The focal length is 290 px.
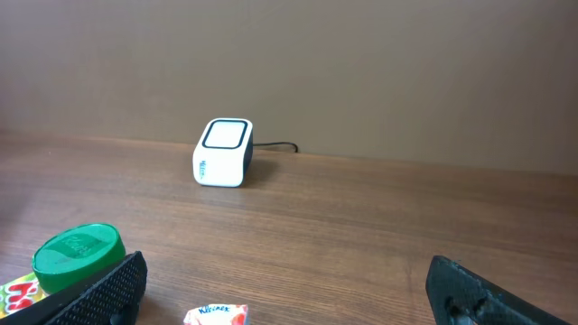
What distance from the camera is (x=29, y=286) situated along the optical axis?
0.293 meters

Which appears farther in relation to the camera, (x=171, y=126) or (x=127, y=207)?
(x=171, y=126)

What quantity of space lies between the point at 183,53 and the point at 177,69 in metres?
0.037

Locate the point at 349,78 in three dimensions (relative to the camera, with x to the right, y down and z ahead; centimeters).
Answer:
(12.0, -15.9, 55.9)

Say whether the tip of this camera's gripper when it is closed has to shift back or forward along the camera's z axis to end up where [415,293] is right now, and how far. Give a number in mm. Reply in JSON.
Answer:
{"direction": "forward", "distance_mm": 216}

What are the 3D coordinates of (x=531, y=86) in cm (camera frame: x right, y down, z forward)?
(42.3, -13.0, 50.1)

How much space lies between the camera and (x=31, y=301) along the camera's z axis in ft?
0.917

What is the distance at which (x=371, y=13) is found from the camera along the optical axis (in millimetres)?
503

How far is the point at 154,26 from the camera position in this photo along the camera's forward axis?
1.942 feet

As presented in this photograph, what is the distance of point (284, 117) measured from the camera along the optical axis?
2.039ft

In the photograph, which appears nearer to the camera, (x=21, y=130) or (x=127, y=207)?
(x=127, y=207)

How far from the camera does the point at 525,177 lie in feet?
1.781

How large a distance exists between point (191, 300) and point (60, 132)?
0.713 m

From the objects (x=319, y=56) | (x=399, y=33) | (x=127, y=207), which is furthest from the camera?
(x=319, y=56)

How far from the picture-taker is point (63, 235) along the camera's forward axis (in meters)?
0.266

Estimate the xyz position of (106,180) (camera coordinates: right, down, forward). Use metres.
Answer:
(-0.335, 0.035, 0.540)

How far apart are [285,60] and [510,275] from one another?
479 millimetres

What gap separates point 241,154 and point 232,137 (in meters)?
0.048

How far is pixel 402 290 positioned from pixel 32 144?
0.845 meters

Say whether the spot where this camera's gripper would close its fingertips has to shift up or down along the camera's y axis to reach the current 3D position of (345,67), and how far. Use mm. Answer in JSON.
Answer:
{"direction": "up", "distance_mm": 212}

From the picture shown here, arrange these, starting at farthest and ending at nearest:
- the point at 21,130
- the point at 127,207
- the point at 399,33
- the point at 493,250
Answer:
the point at 21,130 > the point at 399,33 > the point at 127,207 > the point at 493,250

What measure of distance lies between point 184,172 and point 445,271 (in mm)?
539

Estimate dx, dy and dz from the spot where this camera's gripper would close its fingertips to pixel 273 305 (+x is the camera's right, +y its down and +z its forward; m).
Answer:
(-0.013, 0.112, 0.203)

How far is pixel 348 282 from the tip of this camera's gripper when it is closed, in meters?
0.261

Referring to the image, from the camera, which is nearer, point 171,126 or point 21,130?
point 171,126

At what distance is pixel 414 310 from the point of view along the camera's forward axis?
29.2 cm

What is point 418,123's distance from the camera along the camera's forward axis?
568 millimetres
